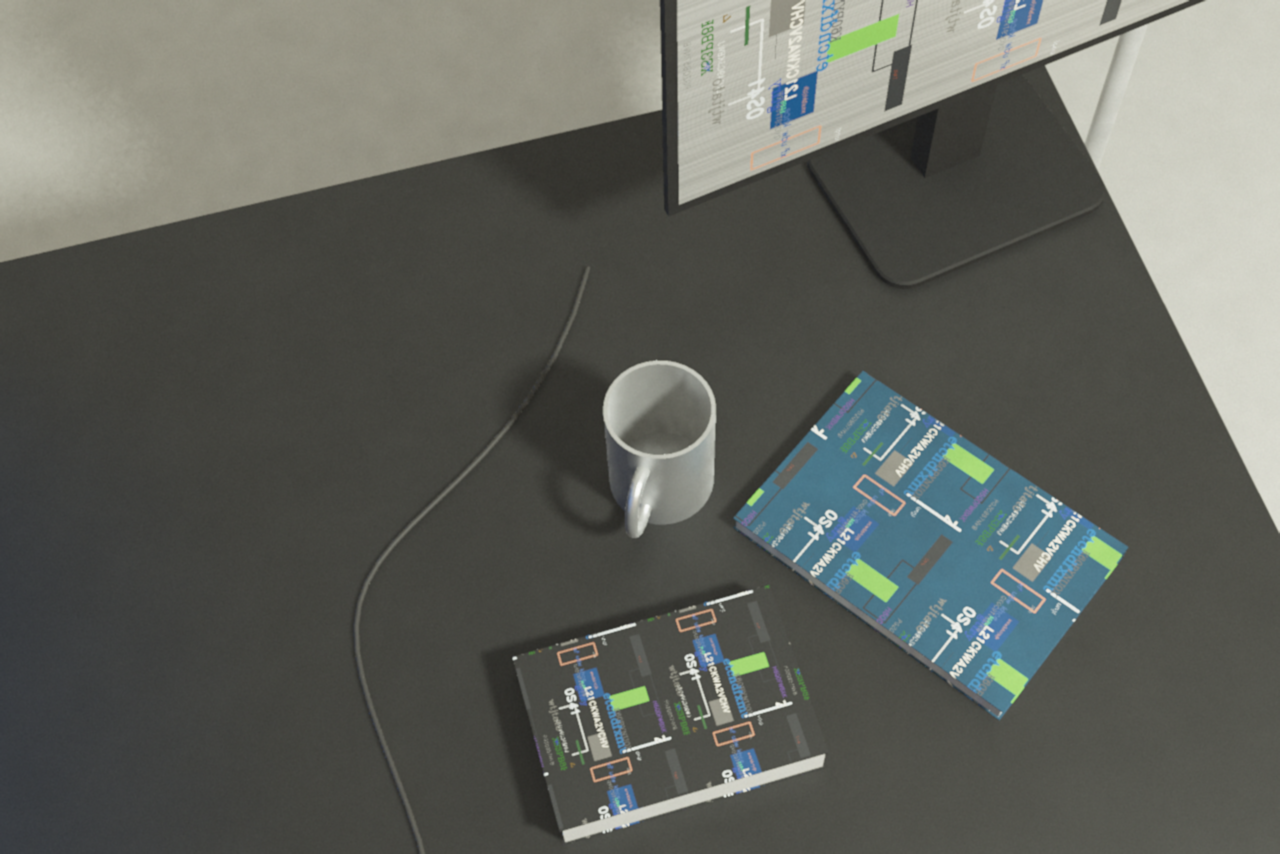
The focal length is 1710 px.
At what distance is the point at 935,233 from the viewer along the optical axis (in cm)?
145.3

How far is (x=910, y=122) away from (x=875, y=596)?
0.46 metres

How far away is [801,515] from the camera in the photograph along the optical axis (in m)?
1.32

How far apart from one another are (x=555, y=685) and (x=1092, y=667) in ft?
1.31

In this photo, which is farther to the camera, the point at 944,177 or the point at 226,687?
the point at 944,177

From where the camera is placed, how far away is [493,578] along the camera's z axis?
1.32 meters

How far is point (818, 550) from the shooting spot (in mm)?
1306

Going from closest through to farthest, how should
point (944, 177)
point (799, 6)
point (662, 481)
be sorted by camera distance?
point (799, 6) < point (662, 481) < point (944, 177)

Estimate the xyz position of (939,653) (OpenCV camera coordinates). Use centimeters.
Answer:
(22.1, 16.7, 126.4)

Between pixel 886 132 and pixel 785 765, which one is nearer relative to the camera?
pixel 785 765

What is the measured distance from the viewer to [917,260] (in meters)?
1.44

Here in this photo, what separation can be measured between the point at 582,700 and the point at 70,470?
0.47 metres

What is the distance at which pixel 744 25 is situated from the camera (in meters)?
1.18

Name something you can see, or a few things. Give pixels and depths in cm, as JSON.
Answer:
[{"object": "mug", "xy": [659, 426], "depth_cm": 136.5}]

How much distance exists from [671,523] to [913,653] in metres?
0.21

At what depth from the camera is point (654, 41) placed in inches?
99.80

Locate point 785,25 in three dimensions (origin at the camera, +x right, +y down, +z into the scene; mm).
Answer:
(102, -282, 1201)

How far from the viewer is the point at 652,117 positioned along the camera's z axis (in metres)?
1.53
